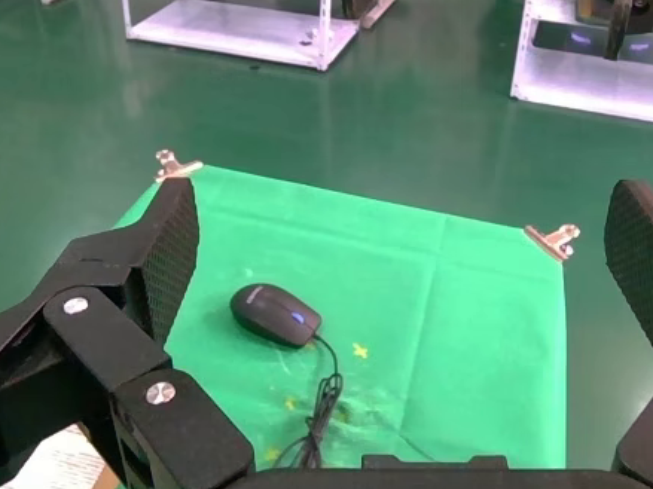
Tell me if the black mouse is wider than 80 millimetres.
Nope.
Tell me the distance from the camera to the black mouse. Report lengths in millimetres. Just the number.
701
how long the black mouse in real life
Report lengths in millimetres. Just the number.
97
